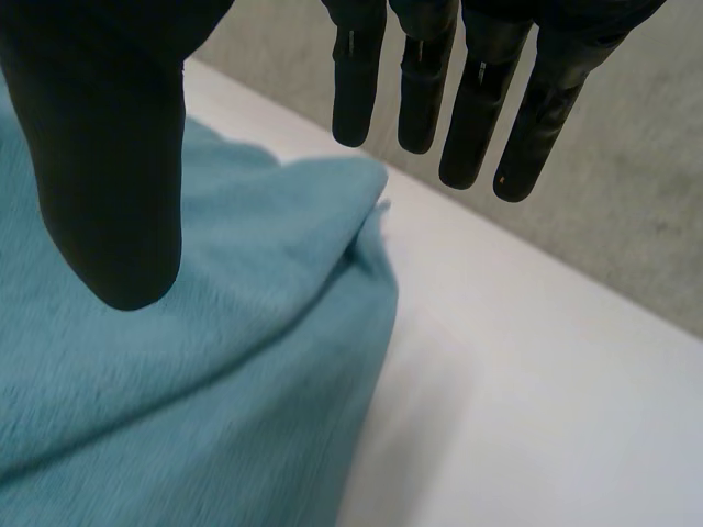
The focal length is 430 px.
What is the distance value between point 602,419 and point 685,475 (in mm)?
78

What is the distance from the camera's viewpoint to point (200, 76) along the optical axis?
2.672ft

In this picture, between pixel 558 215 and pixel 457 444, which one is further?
pixel 558 215

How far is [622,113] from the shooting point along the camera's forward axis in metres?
0.55

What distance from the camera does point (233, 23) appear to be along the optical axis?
0.82 metres

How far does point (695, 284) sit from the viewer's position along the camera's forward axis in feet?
1.84

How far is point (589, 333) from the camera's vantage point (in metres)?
0.53

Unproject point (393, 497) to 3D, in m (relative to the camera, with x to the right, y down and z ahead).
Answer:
(0.033, 0.171, 0.309)

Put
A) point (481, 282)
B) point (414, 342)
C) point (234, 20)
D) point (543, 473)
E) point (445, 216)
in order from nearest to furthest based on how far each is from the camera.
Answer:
point (543, 473)
point (414, 342)
point (481, 282)
point (445, 216)
point (234, 20)

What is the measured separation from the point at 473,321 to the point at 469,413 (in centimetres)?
13.4

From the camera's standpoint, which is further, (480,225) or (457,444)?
(480,225)

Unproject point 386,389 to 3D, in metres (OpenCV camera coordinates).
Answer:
(0.034, 0.115, 0.385)

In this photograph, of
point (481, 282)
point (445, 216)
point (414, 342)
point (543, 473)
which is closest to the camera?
point (543, 473)

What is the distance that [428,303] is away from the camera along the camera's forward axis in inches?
19.62

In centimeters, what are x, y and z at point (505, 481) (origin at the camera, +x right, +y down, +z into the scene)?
(12.6, 17.7, 34.2)

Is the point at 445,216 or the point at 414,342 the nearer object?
the point at 414,342

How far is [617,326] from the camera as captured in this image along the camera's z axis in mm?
552

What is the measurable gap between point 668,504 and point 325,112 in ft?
2.29

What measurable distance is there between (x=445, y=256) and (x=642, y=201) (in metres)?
0.27

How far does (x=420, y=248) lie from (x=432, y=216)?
0.09 meters

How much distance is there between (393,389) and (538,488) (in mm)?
138

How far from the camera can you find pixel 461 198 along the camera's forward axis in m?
0.69

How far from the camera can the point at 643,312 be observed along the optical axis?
591 millimetres
